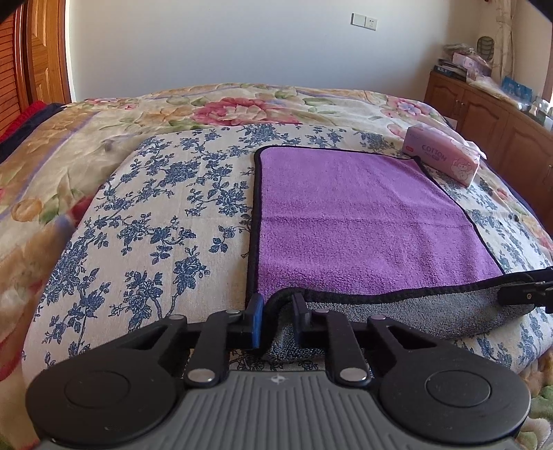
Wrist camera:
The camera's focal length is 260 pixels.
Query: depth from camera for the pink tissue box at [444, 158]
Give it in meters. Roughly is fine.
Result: Somewhere near 0.38 m.
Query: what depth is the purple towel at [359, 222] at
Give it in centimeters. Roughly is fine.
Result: Roughly 25 cm from the viewpoint.
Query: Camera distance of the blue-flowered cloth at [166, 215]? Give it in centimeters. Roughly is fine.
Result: The depth is 24 cm.
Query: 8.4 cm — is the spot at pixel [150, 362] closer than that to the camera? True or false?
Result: true
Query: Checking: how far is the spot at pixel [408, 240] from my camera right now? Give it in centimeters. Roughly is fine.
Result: It's roughly 24 cm from the lens.
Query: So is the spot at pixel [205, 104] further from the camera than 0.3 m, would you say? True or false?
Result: true
